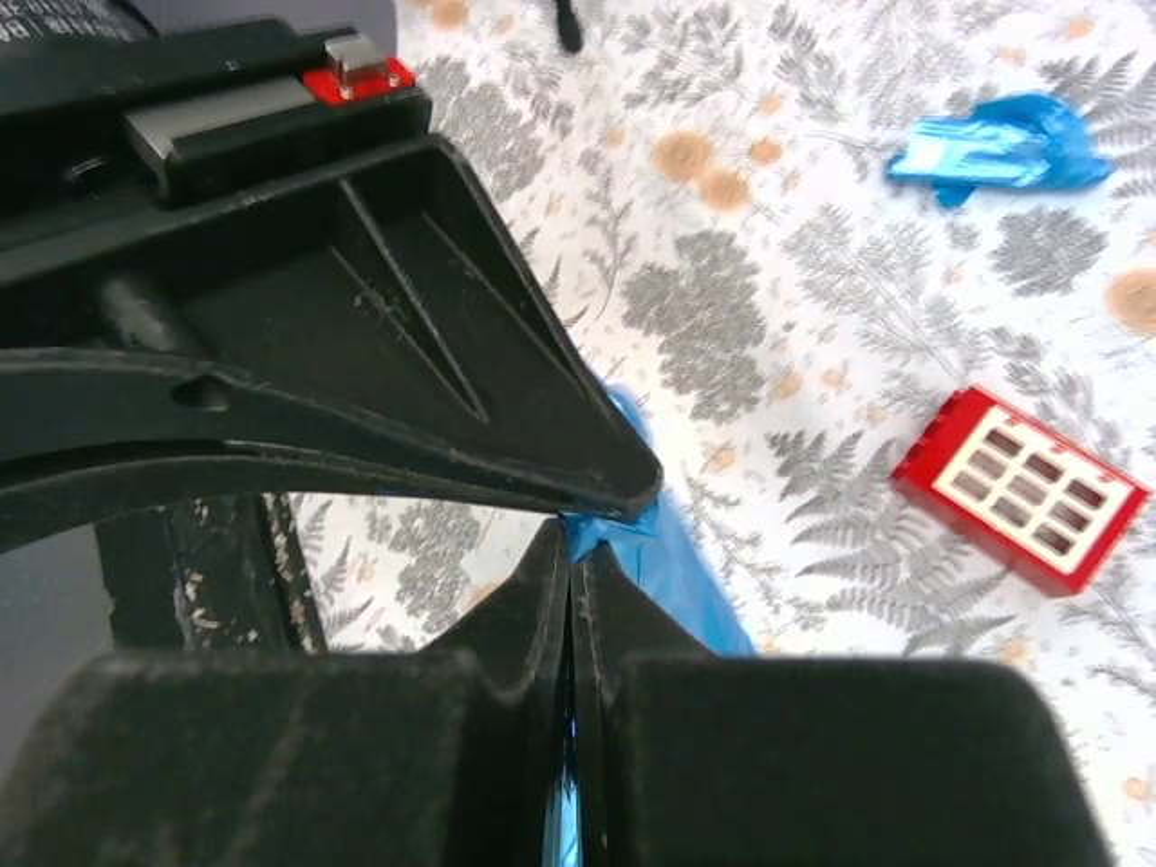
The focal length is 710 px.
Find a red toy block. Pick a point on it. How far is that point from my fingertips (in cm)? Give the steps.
Where the fingertips would meet: at (572, 532), depth ≈ 14.9 cm
Red toy block: at (1017, 488), depth ≈ 35.4 cm
Ahead = object depth - fingertip depth = 35.4 - 14.9 = 20.5 cm
Right of the fingertips ≈ 22.2 cm
Down from the fingertips ≈ 0.5 cm
Straight-line distance = √(ahead² + right² + down²) = √(20.5² + 22.2² + 0.5²) = 30.2 cm
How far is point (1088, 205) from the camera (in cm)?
41.8
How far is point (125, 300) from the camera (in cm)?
10.4
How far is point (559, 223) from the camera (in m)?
0.488
